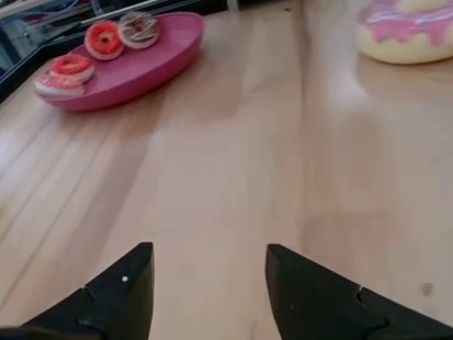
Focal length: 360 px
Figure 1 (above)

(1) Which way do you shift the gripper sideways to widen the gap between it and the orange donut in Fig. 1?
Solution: right
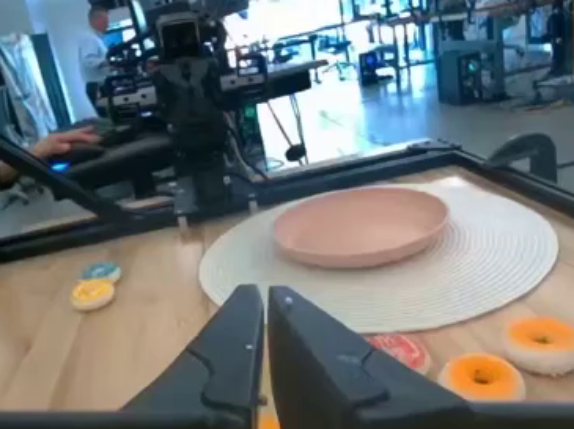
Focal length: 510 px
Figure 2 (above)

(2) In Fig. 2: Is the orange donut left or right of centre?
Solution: right
